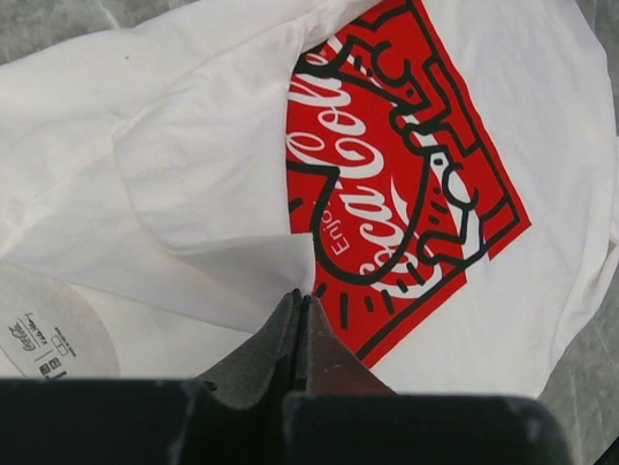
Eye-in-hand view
Of the two, the surface at (33, 27) and the surface at (470, 376), the one nearest the camera is the surface at (33, 27).
The depth of the surface at (468, 189) is 39.0 centimetres.
The image puts the surface at (453, 328) at a depth of 36.1 centimetres.
